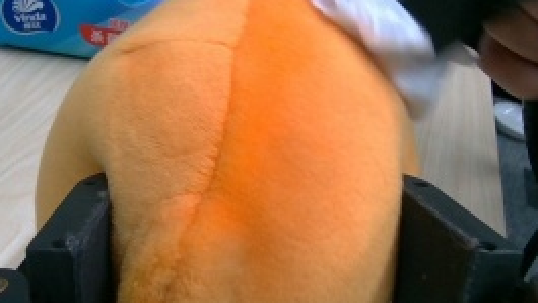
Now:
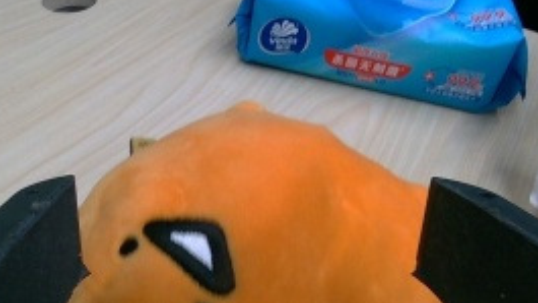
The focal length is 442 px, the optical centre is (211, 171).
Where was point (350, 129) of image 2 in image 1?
hidden
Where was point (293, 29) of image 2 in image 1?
[37, 3]
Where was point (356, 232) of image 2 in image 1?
moved
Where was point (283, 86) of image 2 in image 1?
[42, 71]
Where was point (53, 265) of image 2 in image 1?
on the gripper
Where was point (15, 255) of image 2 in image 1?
on the gripper
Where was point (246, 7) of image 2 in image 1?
out of view
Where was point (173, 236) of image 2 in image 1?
moved
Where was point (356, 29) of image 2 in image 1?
out of view
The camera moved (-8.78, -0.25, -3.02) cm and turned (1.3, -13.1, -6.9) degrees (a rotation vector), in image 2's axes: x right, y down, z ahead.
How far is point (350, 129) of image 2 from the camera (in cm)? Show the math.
In image 1: hidden, so can't triangulate
Depth by eye ~ 30.4 cm
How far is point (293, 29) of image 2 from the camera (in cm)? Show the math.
In image 1: (37, 3)
Lens distortion: small
Without the rotation = (37, 3) rotated by (-1.3, 13.1, 6.9) degrees = (166, 11)
Disparity in x = 166 - 293 = -127 px
Pixels from centre = 166 - 211 = -45 px
Depth = (focal length * move right - pixels from centre * move ahead) / disparity = (442 * (-8.78) - (-45) * (-3.02)) / (-127) = (-3880.76 - 135.9) / (-127) = -4016.66 / (-127) = 31.6 cm
